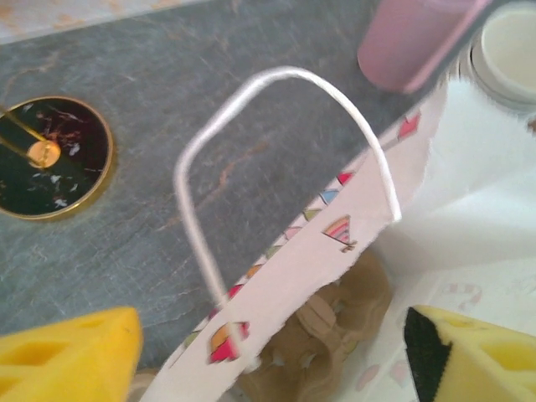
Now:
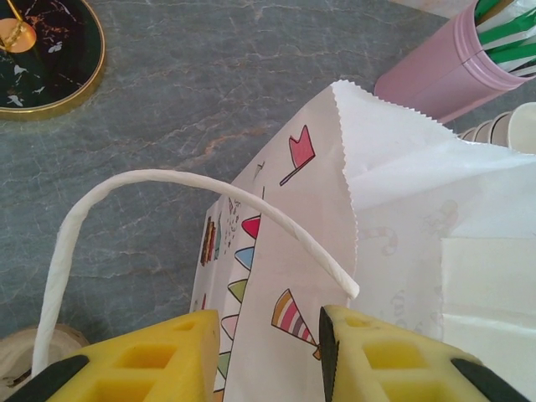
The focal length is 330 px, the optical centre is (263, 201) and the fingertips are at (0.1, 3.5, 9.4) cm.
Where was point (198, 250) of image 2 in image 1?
[243, 271]
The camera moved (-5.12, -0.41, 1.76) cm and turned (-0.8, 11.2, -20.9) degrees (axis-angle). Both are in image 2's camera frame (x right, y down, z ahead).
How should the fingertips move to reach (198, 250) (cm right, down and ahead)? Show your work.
Same point in image 1: (243, 271)
Lens distortion: small
Corrected for the turn = (243, 271) rotated by (0.8, -11.2, 20.9) degrees = (154, 245)
Shift in x = 154 − 198 = -44 px
Pixels from centre = 154 − 263 = -109 px
Depth = (focal length × move right − pixels from centre × move ahead) ÷ shift = (330 × (-5.12) − (-109) × 1.76) ÷ (-44) = (-1689.6 − (-191.84)) ÷ (-44) = -1497.76 ÷ (-44) = 34.0 cm
Right of the camera = (x − centre x) × depth ÷ focal length = (198 − 263) × 34.0 ÷ 330 = -6.7 cm
Down from the camera = (y − centre y) × depth ÷ focal length = (250 − 201) × 34.0 ÷ 330 = 5.0 cm
From the fingertips = (right, down, depth) − fingertips = (-6.7, 5.0, 34.0) − (0.1, 3.5, 9.4) = (-6.8, 1.5, 24.6) cm
Would closing now pinch that exact spot? no
